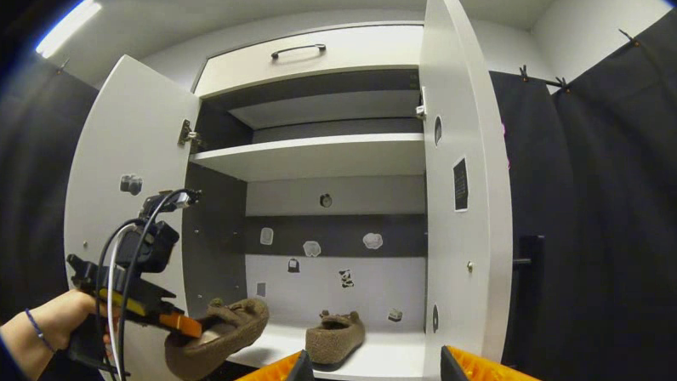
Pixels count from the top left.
**Between point <493, 205> and point <167, 119>, what's closest to the camera?**
point <493, 205>

**If you measured straight from point <167, 119> to the white cabinet @ <327, 158> with a ruler, what would you get? (in cm)**
36.9 cm

**Which one is deeper in the image, point <507, 232> or point <566, 343>?**
point <566, 343>

**Need the farther of the white cabinet @ <327, 158> and point <493, 68> from the camera.**
point <493, 68>

**Give me the range from the camera to point <202, 209>. (in cm)**
61.3 cm

